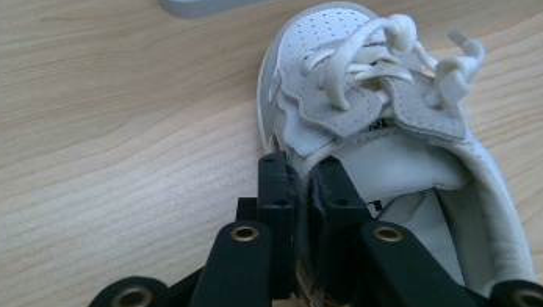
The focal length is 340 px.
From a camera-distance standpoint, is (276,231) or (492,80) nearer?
(276,231)

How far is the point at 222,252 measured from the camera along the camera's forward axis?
66 mm

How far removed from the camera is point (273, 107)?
14.6 centimetres

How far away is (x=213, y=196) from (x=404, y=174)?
0.088 metres

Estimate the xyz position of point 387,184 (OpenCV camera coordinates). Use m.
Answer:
(0.036, 0.010, 0.107)

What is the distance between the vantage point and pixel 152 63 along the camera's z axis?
7.74 inches

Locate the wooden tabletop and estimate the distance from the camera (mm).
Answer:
(74, 129), 175 mm

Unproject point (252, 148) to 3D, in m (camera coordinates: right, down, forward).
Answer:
(-0.010, -0.003, 0.173)

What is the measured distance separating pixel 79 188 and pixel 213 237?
0.070m

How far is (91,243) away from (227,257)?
0.368 ft

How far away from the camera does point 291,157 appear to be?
11.3 centimetres

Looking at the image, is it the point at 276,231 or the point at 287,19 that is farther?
the point at 287,19

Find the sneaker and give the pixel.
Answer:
(370, 129)

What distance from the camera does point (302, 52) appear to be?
15.2 cm

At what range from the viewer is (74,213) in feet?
0.506

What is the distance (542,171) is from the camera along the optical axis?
0.172 metres

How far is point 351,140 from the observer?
10.9 centimetres

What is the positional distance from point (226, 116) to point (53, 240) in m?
0.100

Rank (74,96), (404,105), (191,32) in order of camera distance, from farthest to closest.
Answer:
(191,32) → (74,96) → (404,105)
